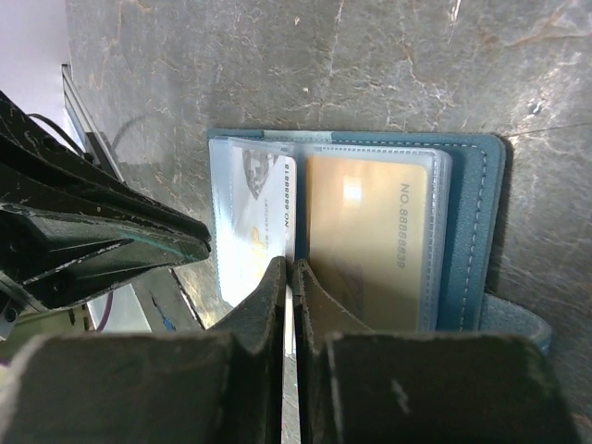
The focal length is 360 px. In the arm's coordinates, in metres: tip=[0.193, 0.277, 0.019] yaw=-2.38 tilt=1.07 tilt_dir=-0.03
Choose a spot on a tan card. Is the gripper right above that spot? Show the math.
Tan card: at (364, 203)
Spot straight below the gripper: (309, 260)
Gap right in the image: about 0.037 m
Gap up in the image: about 0.030 m
Image right, in the arm's axes = (cos(yaw), sin(yaw)) = (cos(-2.38), sin(-2.38)) = (-0.724, -0.690)
Image up, in the arm's axes = (-sin(yaw), cos(yaw)) = (0.690, -0.724)
Move = gap right * image right + gap up * image up = 0.037 * (-0.724, -0.690) + 0.030 * (0.690, -0.724) = (-0.006, -0.047) m
Goal = tip + move = (0.193, 0.277) + (-0.006, -0.047) = (0.187, 0.230) m
Length of the move = sqrt((-0.006)^2 + (-0.047)^2) = 0.047 m
Lined up (within 0.02 m)? 0.047 >= 0.02, so no
